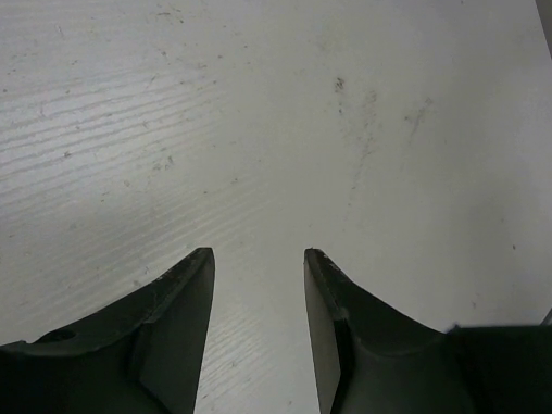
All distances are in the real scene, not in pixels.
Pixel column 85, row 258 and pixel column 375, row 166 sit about 0.189 meters from each other.
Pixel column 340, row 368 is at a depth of 0.077 meters.
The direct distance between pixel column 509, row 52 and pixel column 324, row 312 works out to 0.443 meters.
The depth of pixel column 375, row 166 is 0.282 meters.
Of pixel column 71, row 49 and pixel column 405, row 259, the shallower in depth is pixel column 71, row 49.
